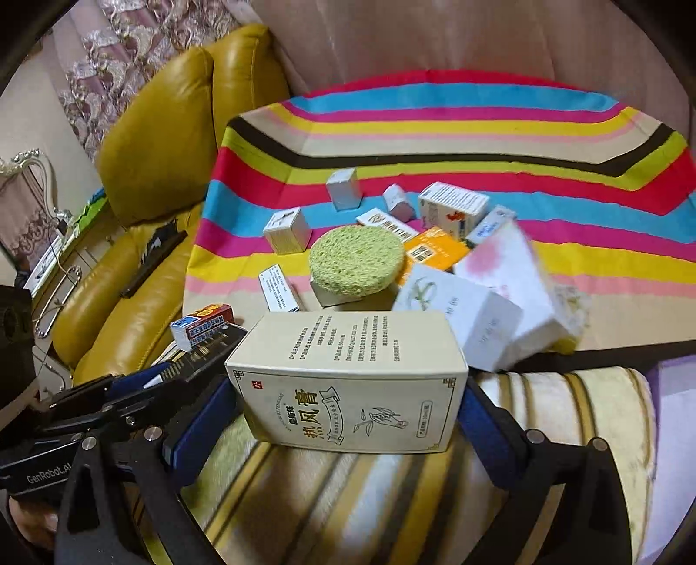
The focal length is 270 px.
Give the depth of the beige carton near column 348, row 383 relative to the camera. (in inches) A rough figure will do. That's 4 in.
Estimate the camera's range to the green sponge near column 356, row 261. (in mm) Around 208 mm.
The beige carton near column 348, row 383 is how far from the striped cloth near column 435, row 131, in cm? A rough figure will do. That's roughly 54 cm.
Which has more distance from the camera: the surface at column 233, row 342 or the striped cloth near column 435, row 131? The striped cloth near column 435, row 131 is more distant.
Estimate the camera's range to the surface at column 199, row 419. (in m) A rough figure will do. Estimated at 0.08 m.
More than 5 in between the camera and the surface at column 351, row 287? Yes.
